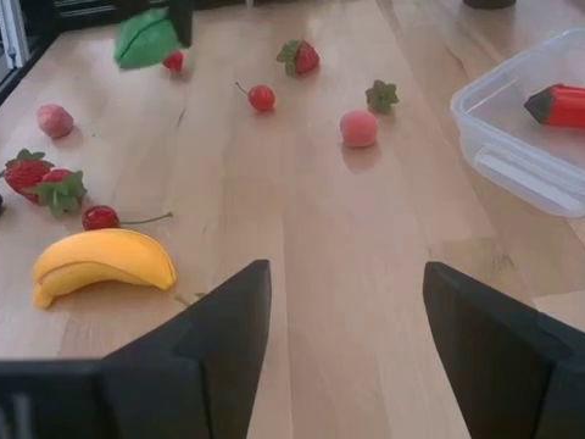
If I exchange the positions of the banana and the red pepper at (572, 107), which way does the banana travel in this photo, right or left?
right
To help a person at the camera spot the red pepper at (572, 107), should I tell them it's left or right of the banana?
right
